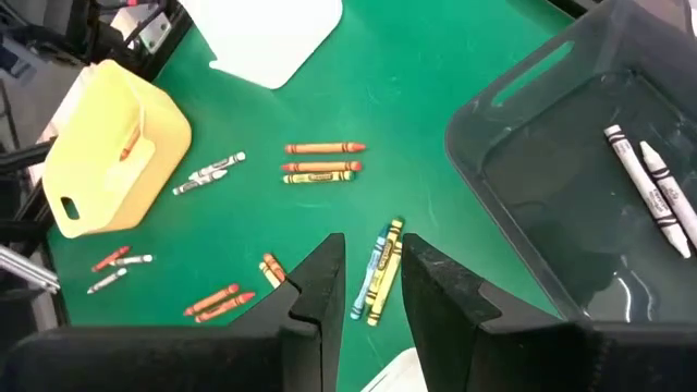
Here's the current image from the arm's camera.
Estimate how far the surface at x=297, y=277 lies from the surface at x=73, y=170 in the physical scene.
a: 81.8 centimeters
b: 56.0 centimeters
b
what depth is the surface at x=268, y=172 at
a: 144.1 centimeters
b: 75.0 centimeters
c: 39.1 centimeters
d: 20.3 centimeters
c
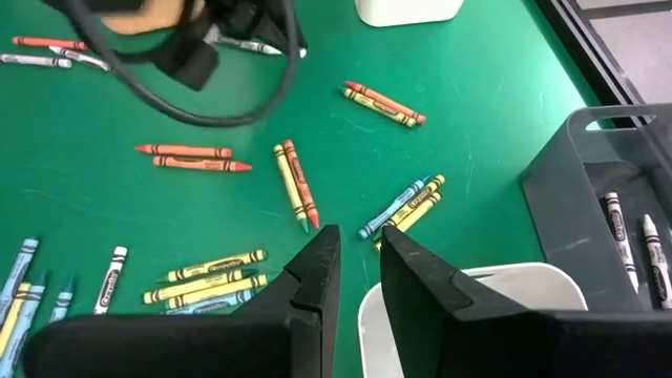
Estimate how far the surface at x=380, y=361 lies from the surface at x=539, y=245 in the physical scene.
a: 88.3 centimeters
b: 51.2 centimeters
c: 17.2 centimeters
d: 29.7 centimeters
c
what depth is the surface at x=310, y=123 at
a: 54.3 centimeters
b: 34.5 centimeters
b
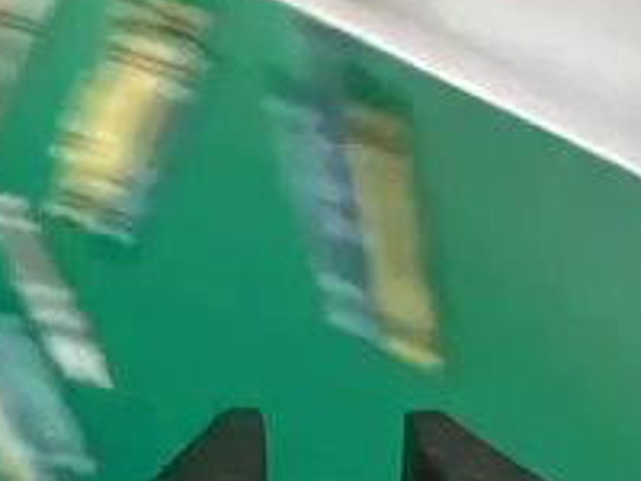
Estimate how far the surface at x=36, y=408 lies from the surface at x=177, y=129 in the physical scene.
a: 12.4 centimeters
b: 23.6 centimeters
a
what depth is the surface at x=280, y=444 at
a: 16.1 centimeters
b: 32.2 centimeters
b
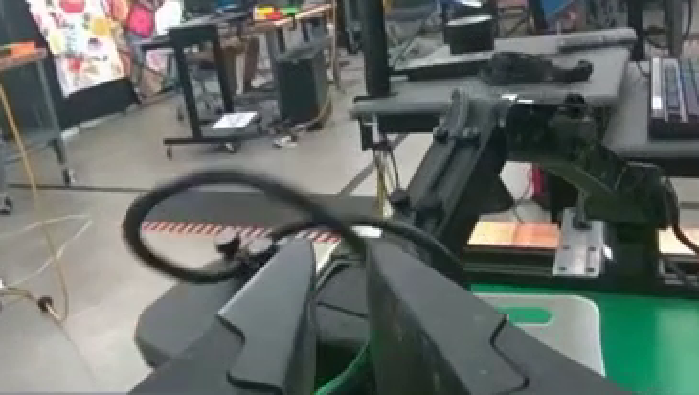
Estimate how far the surface at x=75, y=6 lies from the surface at x=10, y=54 in the physical scene.
a: 105.1 centimeters
b: 168.5 centimeters
b
what depth is the surface at x=638, y=211 at
a: 562.2 centimeters
b: 68.7 centimeters
c: 279.0 centimeters
d: 138.4 centimeters
b
